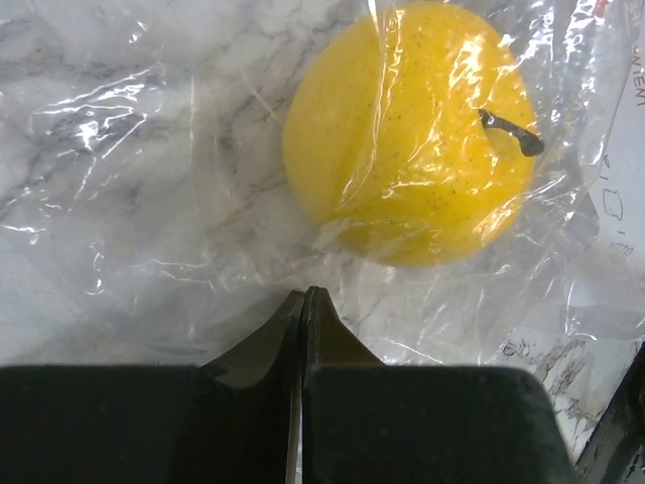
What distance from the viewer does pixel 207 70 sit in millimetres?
133

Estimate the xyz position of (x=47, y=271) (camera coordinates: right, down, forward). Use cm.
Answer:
(-7.7, 0.7, 10.8)

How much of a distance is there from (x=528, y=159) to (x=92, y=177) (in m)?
0.130

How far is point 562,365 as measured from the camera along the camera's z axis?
0.272 m

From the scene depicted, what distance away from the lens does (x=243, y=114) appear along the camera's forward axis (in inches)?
5.54

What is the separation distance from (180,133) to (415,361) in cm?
14.3

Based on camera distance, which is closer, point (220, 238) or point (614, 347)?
point (220, 238)

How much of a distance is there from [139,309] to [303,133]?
7.4 centimetres

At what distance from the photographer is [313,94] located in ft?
0.393

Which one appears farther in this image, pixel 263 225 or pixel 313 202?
pixel 263 225

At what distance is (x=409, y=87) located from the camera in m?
0.106

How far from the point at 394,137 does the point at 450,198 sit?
0.91 inches

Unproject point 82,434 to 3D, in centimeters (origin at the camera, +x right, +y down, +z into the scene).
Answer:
(-1.9, 1.4, 3.0)

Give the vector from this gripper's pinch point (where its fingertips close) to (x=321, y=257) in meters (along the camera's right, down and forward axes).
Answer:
(0.005, -0.014, 0.010)

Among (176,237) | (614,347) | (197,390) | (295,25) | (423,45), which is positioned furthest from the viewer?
(614,347)

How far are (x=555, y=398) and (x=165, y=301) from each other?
265 mm

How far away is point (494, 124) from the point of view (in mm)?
114

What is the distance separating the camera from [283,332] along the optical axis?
9.8cm

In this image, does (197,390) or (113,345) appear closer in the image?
(197,390)

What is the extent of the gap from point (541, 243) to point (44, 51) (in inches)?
10.45

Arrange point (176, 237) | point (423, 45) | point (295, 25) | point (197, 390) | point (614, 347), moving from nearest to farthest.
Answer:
point (197, 390)
point (423, 45)
point (176, 237)
point (295, 25)
point (614, 347)

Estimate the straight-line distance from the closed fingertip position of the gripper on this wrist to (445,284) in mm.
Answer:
86

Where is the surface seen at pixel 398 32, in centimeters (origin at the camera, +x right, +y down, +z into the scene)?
(2.0, -5.9, 10.8)

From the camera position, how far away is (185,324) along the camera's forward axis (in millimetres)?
129

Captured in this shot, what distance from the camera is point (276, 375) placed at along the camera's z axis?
69 mm

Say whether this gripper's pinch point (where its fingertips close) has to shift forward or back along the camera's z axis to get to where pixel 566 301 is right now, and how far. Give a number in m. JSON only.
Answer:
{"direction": "forward", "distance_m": 0.125}

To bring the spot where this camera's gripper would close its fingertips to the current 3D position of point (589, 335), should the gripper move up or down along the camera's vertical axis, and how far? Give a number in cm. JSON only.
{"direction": "down", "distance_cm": 4.8}
